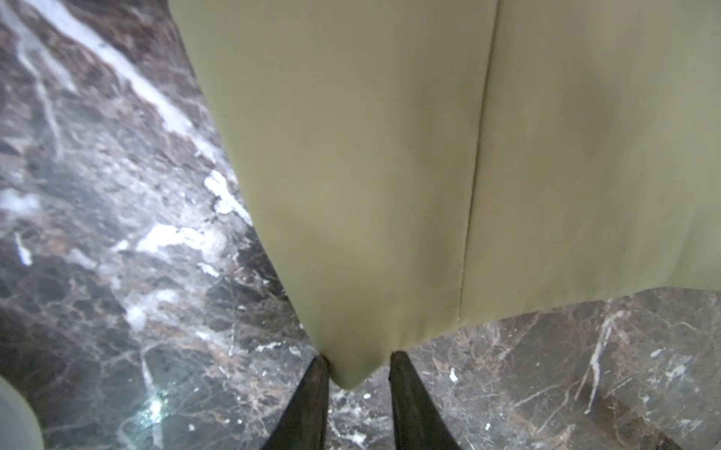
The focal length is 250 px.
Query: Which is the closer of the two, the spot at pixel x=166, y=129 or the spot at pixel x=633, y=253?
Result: The spot at pixel x=166, y=129
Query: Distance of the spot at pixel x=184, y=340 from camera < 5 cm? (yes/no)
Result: No
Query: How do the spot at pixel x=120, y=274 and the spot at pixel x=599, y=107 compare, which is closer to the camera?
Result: The spot at pixel x=120, y=274
